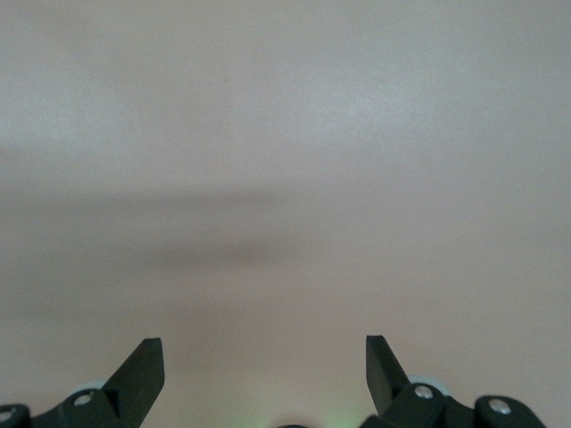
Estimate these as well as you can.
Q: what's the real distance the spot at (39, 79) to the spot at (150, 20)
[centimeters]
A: 21.8 cm
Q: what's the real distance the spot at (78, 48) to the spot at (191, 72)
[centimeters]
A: 19.2 cm
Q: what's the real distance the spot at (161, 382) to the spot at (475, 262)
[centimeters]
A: 60.7 cm
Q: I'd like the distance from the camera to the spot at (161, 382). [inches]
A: 6.1 in
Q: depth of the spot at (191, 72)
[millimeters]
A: 568 mm
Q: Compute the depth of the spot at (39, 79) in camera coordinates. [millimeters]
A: 581 mm
